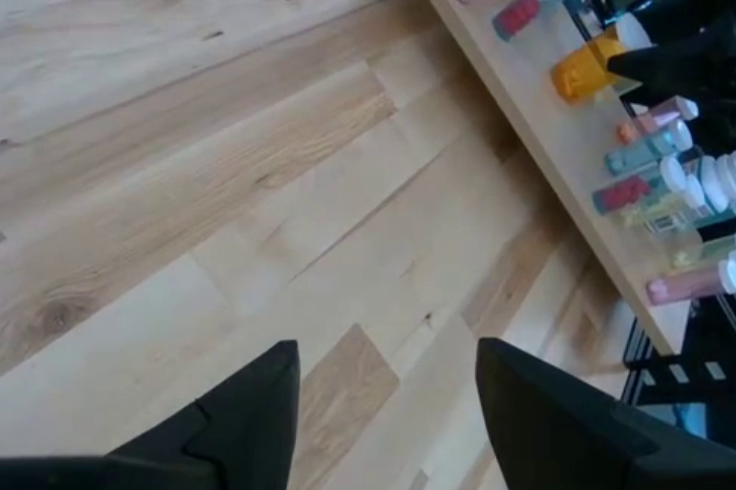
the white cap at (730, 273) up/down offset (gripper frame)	72 millimeters down
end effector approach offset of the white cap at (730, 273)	261 millimeters
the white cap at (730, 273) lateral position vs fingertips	290 millimeters right
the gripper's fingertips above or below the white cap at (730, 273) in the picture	below
